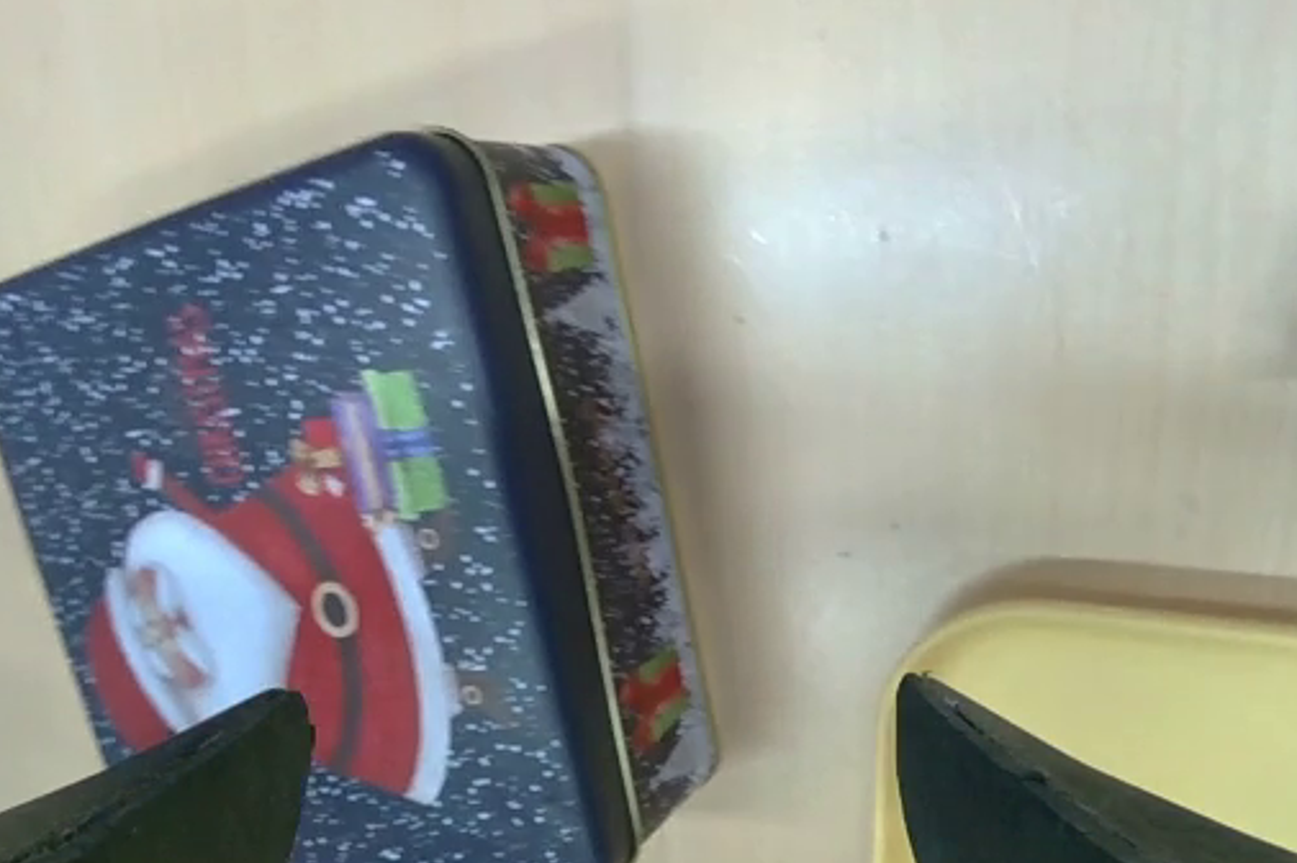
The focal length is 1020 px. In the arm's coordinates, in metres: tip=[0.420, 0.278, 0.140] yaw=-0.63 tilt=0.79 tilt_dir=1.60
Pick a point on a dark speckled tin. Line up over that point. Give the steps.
Dark speckled tin: at (324, 435)
Where the gripper would land: (851, 554)
Offset right in the picture ≈ -0.094 m
Offset up in the picture ≈ 0.030 m
Picture right, in the arm's axes = (cos(yaw), sin(yaw)) = (cos(-0.63), sin(-0.63)) = (0.808, -0.589)
Picture up, in the arm's axes = (-sin(yaw), cos(yaw)) = (0.589, 0.808)
Move = offset right × picture right + offset up × picture up = -0.094 × (0.808, -0.589) + 0.030 × (0.589, 0.808) = (-0.058, 0.080) m
New position = tip + move = (0.420, 0.278) + (-0.058, 0.080) = (0.362, 0.358) m
Distance to move = √((-0.058)² + 0.080²) = 0.099 m
Already lined up (within 0.02 m)? 0.099 ≥ 0.02, so no
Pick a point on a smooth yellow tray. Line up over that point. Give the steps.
Smooth yellow tray: at (1293, 735)
Where the gripper would land: (851, 554)
Offset right in the picture ≈ 0.090 m
Offset up in the picture ≈ -0.026 m
Picture right, in the arm's axes = (cos(yaw), sin(yaw)) = (cos(-0.63), sin(-0.63)) = (0.808, -0.589)
Picture up, in the arm's axes = (-sin(yaw), cos(yaw)) = (0.589, 0.808)
Move = offset right × picture right + offset up × picture up = 0.090 × (0.808, -0.589) + (-0.026) × (0.589, 0.808) = (0.057, -0.074) m
New position = tip + move = (0.420, 0.278) + (0.057, -0.074) = (0.477, 0.204) m
Distance to move = √(0.057² + (-0.074)²) = 0.093 m
Already lined up (within 0.02 m)? 0.093 ≥ 0.02, so no
